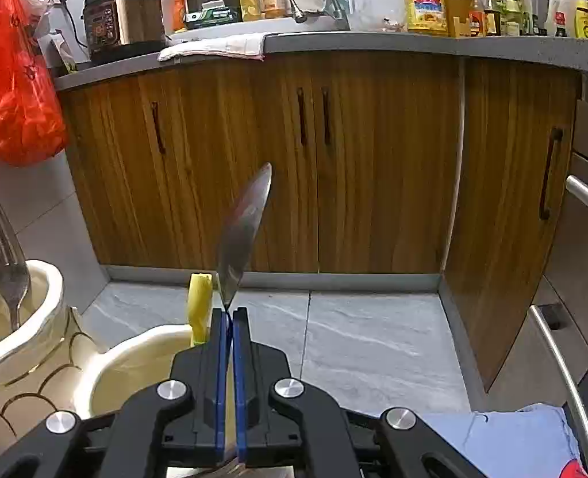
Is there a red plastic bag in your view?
Yes, a red plastic bag is hanging at the upper left.

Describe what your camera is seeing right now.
A black gripper with blue-lined fingers is at a metal utensil above a cream-colored container, in a kitchen with brown wood-grain cabinets, a cluttered gray countertop and a gray tiled floor.

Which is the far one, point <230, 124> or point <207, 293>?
My answer is point <230, 124>.

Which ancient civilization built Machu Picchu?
The Inca

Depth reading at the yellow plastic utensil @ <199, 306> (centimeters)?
Approximately 14.3 cm.

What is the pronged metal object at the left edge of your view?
It is a fork standing in a cream-colored container.

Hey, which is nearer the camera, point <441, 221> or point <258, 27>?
That would be point <441, 221>.

